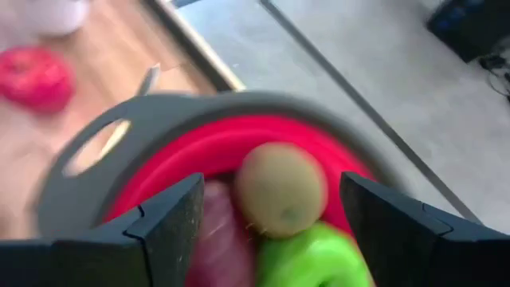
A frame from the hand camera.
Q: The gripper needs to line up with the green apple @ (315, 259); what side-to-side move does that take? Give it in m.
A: Right: 0.024 meters.
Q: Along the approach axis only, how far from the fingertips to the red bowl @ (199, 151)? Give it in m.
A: 0.055 meters.
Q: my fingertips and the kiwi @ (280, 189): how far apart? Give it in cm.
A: 3.3 centimeters.
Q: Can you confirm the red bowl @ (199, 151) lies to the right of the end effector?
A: No.
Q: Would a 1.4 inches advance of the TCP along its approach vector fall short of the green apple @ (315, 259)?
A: No.
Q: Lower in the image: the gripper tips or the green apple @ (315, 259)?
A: The green apple @ (315, 259).
